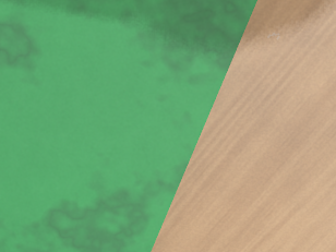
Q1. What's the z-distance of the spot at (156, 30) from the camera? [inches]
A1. 8.5 in.

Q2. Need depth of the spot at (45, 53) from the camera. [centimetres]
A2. 22.0 cm.

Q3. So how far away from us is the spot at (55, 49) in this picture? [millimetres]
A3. 220 mm.

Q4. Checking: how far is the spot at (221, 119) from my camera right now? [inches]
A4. 9.1 in.

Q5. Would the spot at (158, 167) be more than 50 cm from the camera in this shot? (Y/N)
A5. N.

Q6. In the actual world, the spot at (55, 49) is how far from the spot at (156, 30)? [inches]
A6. 1.2 in.

